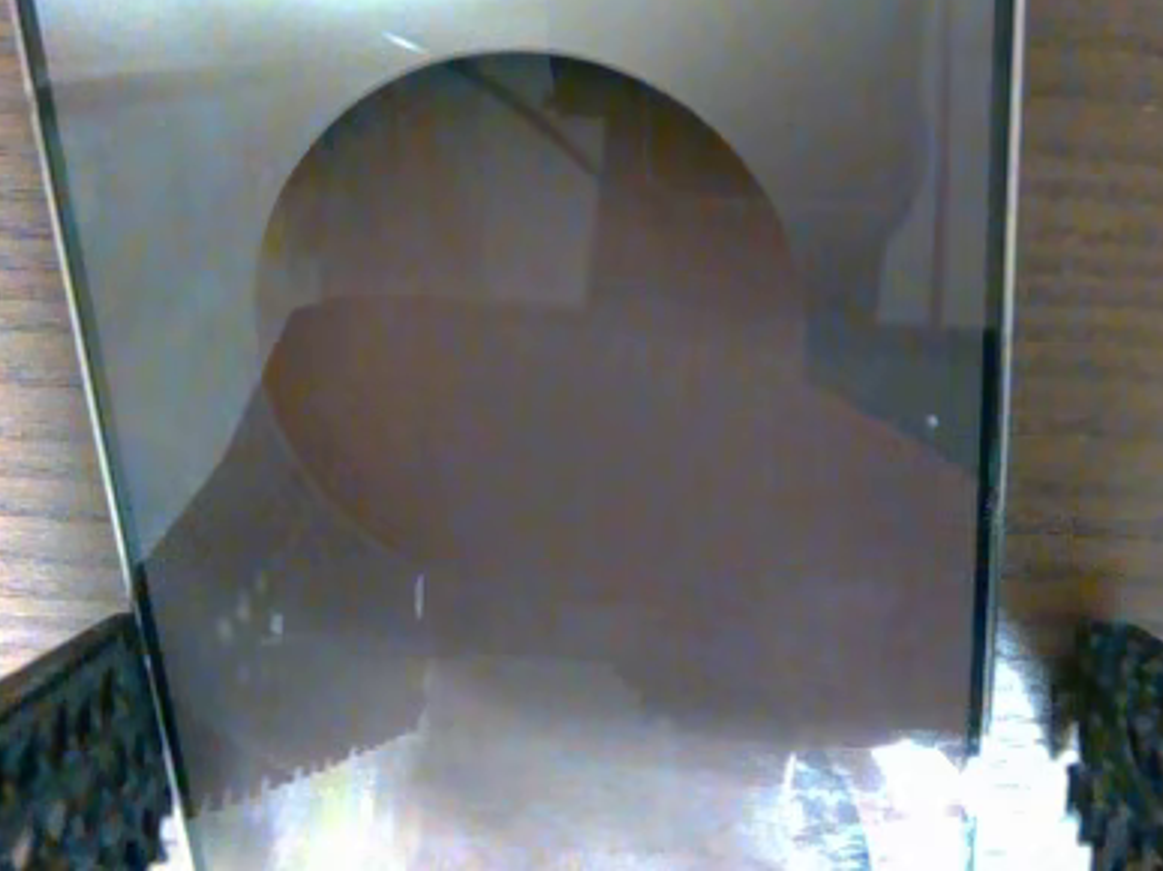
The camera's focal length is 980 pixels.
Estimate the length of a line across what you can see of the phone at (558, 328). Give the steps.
Actual span ≈ 7.9 cm
Opposite edges: (76, 328), (1008, 328)
Apparent span = 1008 - 76 = 932 px
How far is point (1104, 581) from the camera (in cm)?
9.4
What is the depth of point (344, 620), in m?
0.089
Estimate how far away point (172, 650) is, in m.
0.089
